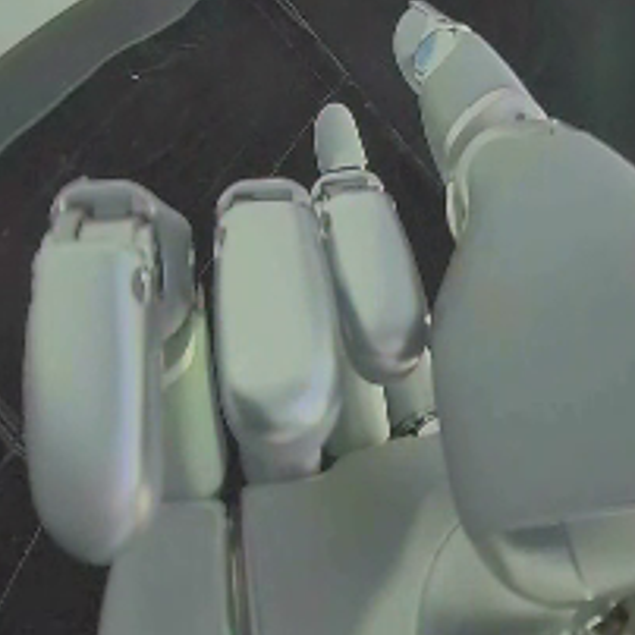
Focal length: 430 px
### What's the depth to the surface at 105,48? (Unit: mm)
261

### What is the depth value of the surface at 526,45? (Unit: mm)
847

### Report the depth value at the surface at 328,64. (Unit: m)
0.781

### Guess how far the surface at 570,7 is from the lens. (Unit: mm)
763

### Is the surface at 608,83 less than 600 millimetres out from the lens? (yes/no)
no

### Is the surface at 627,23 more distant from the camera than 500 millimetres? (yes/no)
yes

